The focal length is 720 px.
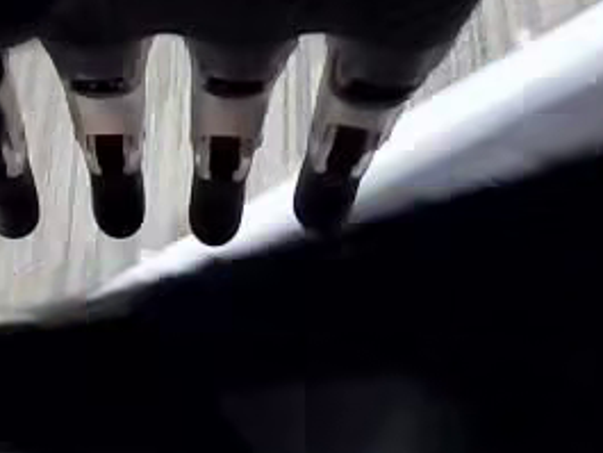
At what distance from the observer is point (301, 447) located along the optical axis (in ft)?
0.633

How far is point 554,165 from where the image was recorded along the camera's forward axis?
0.219m

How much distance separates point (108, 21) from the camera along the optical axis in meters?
0.084

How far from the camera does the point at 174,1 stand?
0.274ft

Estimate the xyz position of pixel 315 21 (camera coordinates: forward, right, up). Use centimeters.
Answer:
(9.4, 0.1, 2.4)

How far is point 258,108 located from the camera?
15.5cm

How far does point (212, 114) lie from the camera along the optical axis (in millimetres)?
156

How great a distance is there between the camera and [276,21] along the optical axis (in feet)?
0.301

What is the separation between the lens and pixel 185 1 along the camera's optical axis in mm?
84

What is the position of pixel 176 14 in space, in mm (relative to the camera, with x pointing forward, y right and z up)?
(87, -15, 24)

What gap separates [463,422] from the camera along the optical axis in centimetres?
17.8
